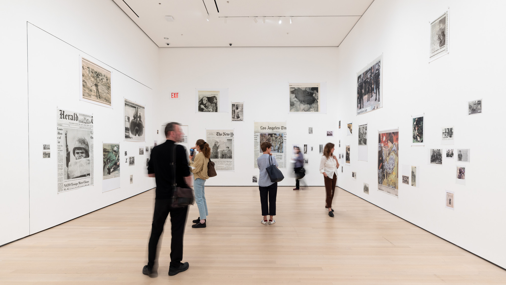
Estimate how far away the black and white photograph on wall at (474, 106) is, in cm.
367.6
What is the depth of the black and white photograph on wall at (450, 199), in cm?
408.6
